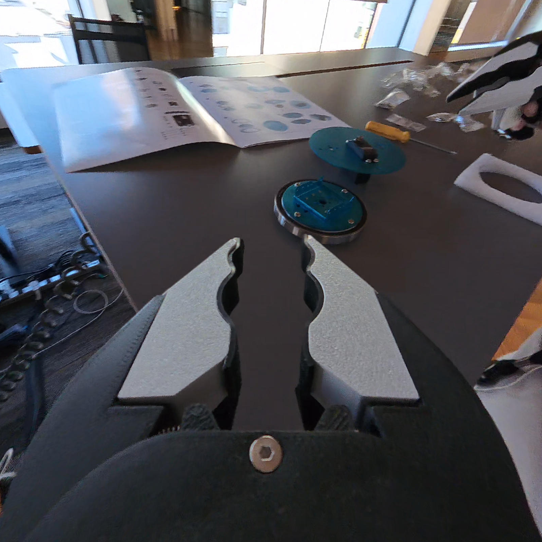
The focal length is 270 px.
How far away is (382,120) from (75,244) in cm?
192.9

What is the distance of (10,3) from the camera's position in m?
2.197

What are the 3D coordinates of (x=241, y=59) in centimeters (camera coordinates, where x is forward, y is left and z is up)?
(66.1, 7.2, 52.7)

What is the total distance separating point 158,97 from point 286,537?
19.71 inches

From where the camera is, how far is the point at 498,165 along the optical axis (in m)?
0.392

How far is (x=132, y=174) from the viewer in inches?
11.81

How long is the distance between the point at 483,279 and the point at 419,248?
61mm

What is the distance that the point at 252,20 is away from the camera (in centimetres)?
343.0

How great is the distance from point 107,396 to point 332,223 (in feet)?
0.723

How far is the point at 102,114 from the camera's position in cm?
36.8

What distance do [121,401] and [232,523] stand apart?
37 mm

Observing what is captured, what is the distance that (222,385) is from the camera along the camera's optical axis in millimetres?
74

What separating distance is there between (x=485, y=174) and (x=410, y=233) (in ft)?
0.729

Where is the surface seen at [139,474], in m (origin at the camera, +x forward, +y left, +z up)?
(0.049, 0.023, -0.035)

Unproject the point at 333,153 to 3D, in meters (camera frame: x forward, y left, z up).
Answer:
(0.318, -0.074, 0.141)

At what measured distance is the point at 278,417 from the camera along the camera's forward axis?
0.161 meters

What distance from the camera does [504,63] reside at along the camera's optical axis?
0.295m

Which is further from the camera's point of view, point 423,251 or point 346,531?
point 423,251

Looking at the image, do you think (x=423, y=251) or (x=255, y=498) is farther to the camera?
(x=423, y=251)

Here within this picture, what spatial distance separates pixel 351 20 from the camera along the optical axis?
4314mm
